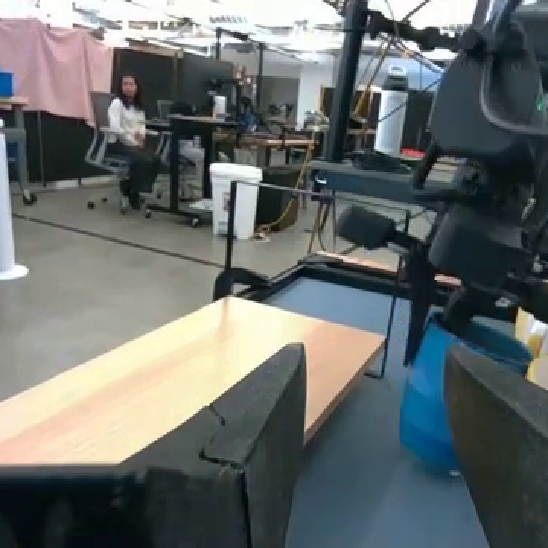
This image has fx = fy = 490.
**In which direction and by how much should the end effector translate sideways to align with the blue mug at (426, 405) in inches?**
2.2 in right.

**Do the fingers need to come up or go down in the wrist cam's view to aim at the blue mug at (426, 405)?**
Down.

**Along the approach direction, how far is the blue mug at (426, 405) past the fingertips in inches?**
About 7.7 in.

